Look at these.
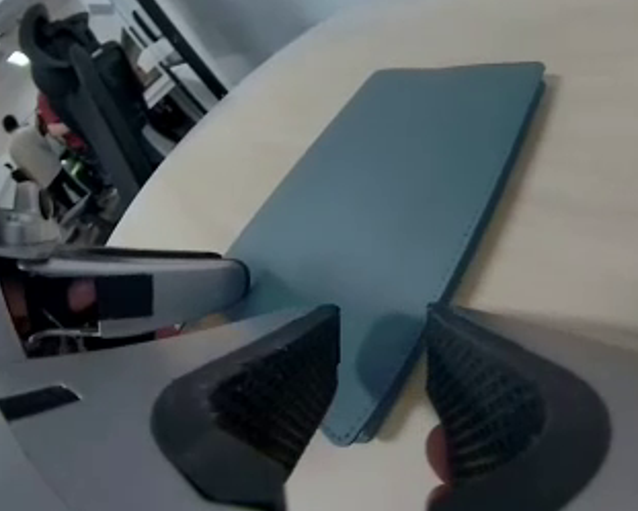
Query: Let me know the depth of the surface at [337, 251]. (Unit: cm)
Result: Its depth is about 16.7 cm.
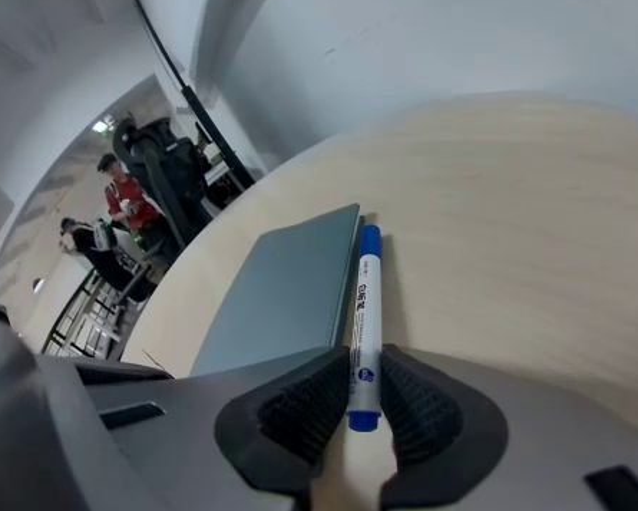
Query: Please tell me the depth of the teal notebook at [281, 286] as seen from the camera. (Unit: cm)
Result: 20.1 cm or so.
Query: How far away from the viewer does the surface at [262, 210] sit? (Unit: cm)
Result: Close to 41.7 cm.
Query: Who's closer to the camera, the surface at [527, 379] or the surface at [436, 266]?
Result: The closer one is the surface at [527, 379].
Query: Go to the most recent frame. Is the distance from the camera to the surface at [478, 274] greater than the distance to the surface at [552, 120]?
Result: No.
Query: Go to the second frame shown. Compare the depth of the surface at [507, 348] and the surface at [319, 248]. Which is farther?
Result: That's the surface at [319, 248].
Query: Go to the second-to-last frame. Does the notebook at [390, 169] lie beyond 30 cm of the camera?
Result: No.
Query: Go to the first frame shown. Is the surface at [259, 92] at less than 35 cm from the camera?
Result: No.
